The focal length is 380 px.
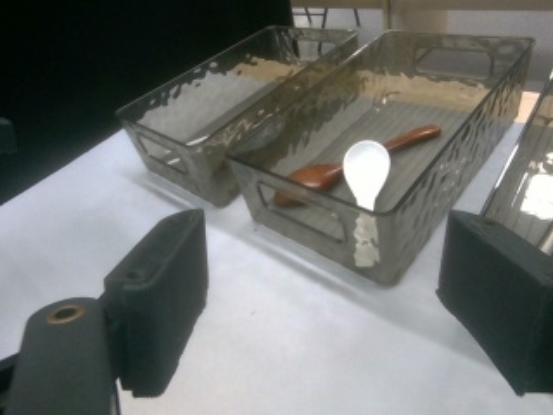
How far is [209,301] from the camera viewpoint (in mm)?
297

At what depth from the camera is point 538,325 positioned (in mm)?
64

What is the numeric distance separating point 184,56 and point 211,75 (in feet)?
1.30

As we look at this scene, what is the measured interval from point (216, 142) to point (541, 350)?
11.95 inches

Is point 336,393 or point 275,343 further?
point 275,343

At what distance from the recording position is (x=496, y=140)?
34.1cm

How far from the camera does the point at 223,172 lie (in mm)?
359

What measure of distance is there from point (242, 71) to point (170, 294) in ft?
1.63

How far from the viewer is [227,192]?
373 mm

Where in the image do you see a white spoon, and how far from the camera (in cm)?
(367, 163), 34.1 cm

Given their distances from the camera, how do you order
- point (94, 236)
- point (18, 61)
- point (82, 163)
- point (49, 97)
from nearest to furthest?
point (94, 236)
point (82, 163)
point (18, 61)
point (49, 97)

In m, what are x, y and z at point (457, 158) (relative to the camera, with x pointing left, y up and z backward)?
(-0.133, 0.036, -0.271)

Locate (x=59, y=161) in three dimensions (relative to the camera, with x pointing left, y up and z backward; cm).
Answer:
(38.0, 8.0, -66.9)

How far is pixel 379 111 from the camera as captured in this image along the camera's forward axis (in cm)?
43.5

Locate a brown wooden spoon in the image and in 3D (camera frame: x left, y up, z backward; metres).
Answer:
(322, 175), at (-0.043, 0.030, -0.349)

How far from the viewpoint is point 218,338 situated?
0.27 m

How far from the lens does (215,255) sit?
0.33m

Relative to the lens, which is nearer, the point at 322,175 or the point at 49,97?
the point at 322,175

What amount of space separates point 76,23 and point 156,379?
737 mm
